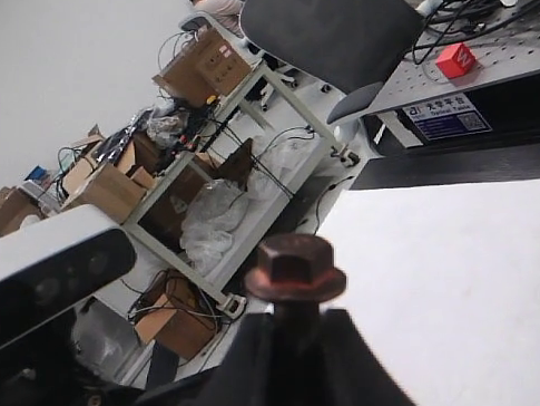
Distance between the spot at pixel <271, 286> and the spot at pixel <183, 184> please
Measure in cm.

274.6

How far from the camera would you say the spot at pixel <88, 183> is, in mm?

2160

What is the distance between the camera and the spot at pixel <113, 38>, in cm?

348.9

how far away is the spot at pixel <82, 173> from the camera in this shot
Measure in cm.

253.0

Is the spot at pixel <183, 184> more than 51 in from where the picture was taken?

yes

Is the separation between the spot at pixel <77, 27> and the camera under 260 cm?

no

